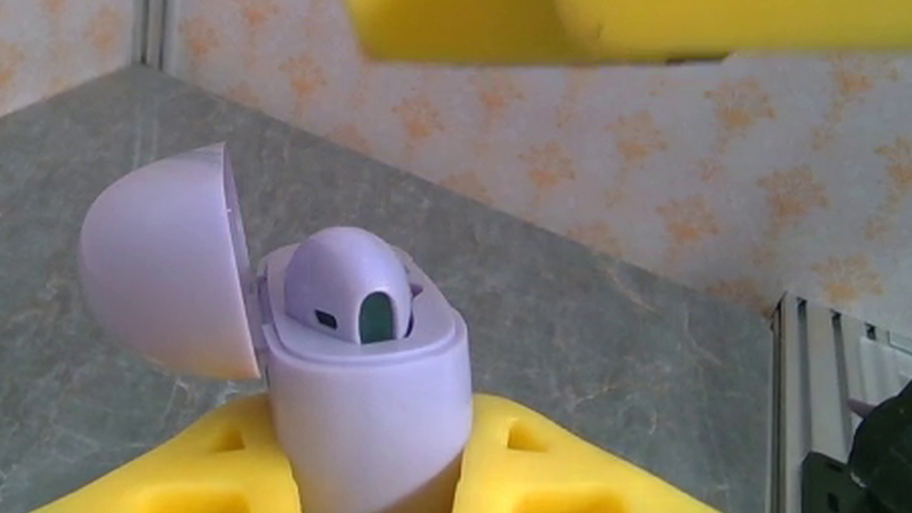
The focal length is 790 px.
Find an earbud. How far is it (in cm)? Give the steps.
Position in the image: (345, 276)
Edge pixels: (284, 285), (409, 285)
Size in pixels = 409 - 284 = 125 px
True size ≈ 1.3 cm
Depth = focal length * true size / size in pixels = 790 * 1.3 / 125 = 8.2 cm
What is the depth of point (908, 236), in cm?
66.8
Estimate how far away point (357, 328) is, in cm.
7.4
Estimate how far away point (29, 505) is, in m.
0.413
